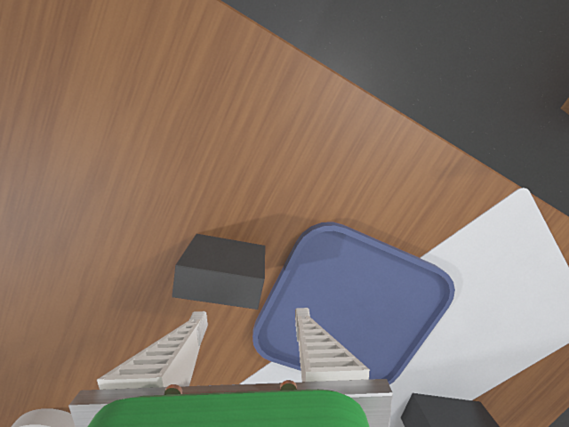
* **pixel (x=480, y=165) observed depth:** 26.4cm
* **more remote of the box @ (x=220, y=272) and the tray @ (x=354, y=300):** the tray
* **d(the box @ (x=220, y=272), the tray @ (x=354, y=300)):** 15.9cm
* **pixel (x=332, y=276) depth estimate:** 28.7cm
